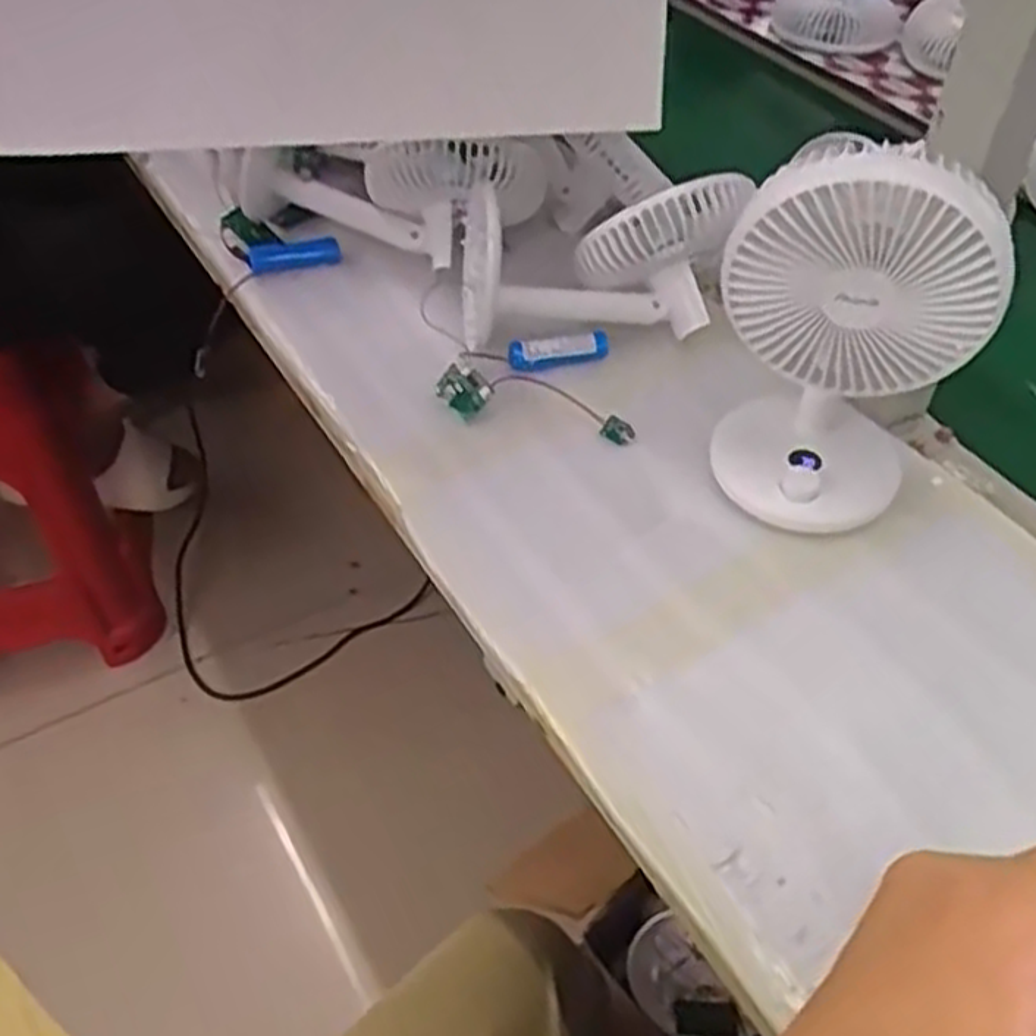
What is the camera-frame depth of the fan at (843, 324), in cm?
55.2
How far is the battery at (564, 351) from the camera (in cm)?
70.1
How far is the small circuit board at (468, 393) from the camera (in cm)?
67.2
